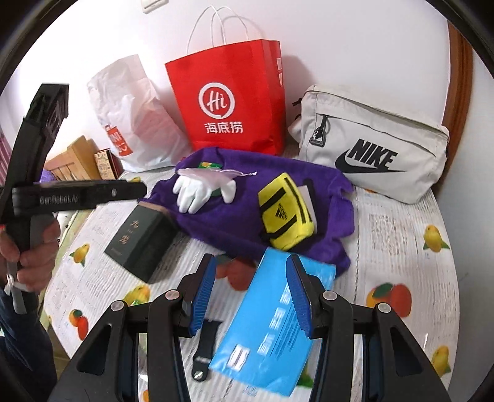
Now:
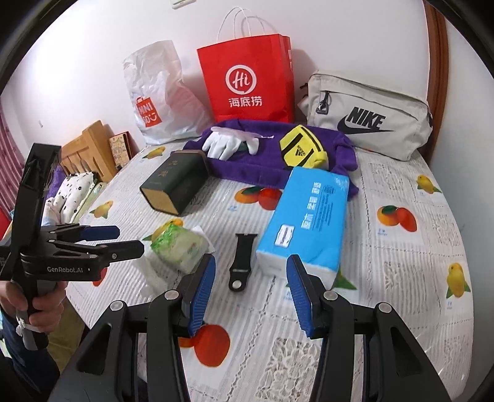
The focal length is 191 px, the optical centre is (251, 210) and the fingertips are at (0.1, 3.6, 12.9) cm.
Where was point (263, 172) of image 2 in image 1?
[234, 242]
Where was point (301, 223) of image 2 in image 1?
[259, 346]
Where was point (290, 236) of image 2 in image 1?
[244, 359]
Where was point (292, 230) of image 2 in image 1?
[247, 354]
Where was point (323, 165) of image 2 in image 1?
[307, 240]
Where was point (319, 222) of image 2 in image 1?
[280, 347]
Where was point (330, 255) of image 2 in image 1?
[284, 383]
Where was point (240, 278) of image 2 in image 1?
[202, 368]
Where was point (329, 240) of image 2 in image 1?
[288, 368]
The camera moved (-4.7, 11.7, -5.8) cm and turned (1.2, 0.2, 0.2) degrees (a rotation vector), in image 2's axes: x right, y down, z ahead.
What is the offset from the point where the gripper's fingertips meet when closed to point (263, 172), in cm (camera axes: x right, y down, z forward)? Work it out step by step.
Match in image 1: (234, 242)
Lens distortion: small
Without the rotation = (234, 242) rotated by (-1.2, -0.2, -0.2) degrees = (233, 246)
Disparity in y = 246 − 172 = 74 px
Pixels from centre = 246 − 210 = 36 px
Depth = (focal length × move down − pixels from centre × move ahead) ÷ disparity = (191 × 11.7 − 36 × (-5.8)) ÷ 74 = (2234.7 − (-208.8)) ÷ 74 = 2443.5 ÷ 74 = 33.0 cm
Right of the camera = (x − centre x) × depth ÷ focal length = (263 − 251) × 33.0 ÷ 191 = 2.1 cm
Down from the camera = (y − centre y) × depth ÷ focal length = (172 − 210) × 33.0 ÷ 191 = -6.6 cm
Offset = (right, down, depth) − fingertips = (2.1, -6.6, 33.0) − (0.1, 3.6, 12.9) = (2.0, -10.2, 20.1) cm
Between the fingers? no
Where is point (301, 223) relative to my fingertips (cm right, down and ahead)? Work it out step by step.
Match in image 1: (259, 346)
Lens distortion: too large to triangulate
Estimated depth ≈ 20.1 cm
Right of the camera ≈ 5.5 cm
Down from the camera ≈ 1.4 cm
Offset = (right, down, depth) − fingertips = (5.5, 1.4, 20.1) − (0.1, 3.6, 12.9) = (5.4, -2.2, 7.2) cm
Between the fingers? no
